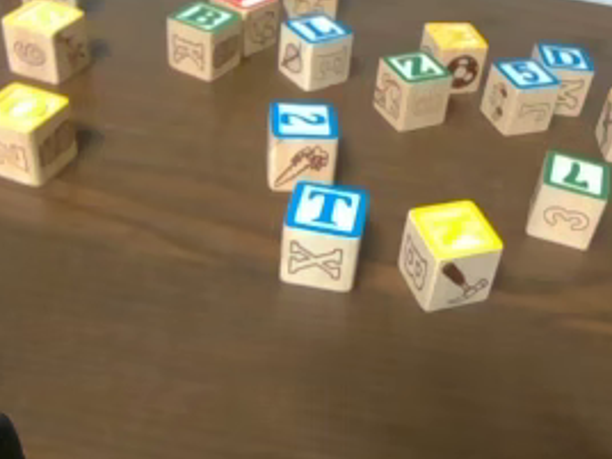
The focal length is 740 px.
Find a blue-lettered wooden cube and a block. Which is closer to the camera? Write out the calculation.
Blue-lettered wooden cube: pixel (302, 133), depth ≈ 32.6 cm
Block: pixel (451, 254), depth ≈ 28.0 cm
Comparison: 28.0 < 32.6
Answer: block
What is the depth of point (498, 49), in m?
0.485
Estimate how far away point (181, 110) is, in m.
0.381
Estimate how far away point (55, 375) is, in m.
0.250
